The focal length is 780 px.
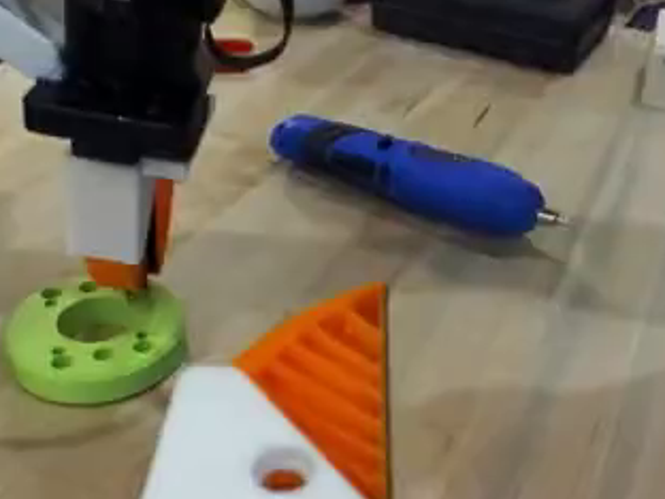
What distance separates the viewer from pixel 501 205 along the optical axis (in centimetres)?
49.4

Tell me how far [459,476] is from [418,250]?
186 mm

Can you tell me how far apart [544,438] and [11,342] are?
0.876ft

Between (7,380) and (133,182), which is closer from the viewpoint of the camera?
(133,182)

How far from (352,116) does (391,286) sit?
24.8cm

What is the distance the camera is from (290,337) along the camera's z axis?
16.7 cm

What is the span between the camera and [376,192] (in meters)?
0.55

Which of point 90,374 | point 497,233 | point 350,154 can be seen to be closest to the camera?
point 90,374

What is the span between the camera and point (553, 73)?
2.559 feet

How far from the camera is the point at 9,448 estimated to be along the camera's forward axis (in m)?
0.36

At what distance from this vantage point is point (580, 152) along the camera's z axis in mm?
636

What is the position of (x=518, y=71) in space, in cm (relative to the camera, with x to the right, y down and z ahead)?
(18.9, -17.9, 78.2)

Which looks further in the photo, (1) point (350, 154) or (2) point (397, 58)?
(2) point (397, 58)

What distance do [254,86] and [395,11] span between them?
204 mm

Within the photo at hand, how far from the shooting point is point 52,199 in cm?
54.6

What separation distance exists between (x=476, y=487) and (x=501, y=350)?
3.91 inches

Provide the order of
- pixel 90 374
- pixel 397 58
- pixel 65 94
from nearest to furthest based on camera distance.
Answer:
1. pixel 65 94
2. pixel 90 374
3. pixel 397 58

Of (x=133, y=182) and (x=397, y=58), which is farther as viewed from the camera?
(x=397, y=58)

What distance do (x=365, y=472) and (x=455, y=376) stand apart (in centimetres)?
27.8

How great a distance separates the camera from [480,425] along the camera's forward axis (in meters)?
0.38

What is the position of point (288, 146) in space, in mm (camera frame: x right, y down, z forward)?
(-31, -75, 575)

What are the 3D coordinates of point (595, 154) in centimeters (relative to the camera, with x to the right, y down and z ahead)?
(21.8, -7.8, 63.4)

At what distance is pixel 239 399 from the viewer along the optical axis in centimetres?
14.6
